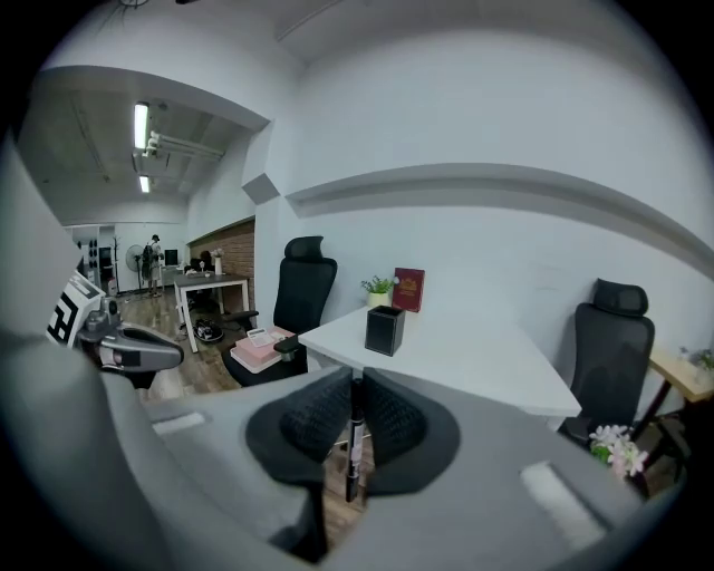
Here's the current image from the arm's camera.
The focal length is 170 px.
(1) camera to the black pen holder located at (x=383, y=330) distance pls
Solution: approximately 43.7 cm
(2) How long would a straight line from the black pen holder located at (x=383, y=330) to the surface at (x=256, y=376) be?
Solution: approximately 70.0 cm
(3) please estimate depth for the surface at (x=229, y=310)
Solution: approximately 232.7 cm
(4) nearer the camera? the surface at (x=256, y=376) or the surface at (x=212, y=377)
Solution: the surface at (x=256, y=376)
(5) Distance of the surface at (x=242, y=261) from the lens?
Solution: approximately 190.4 cm
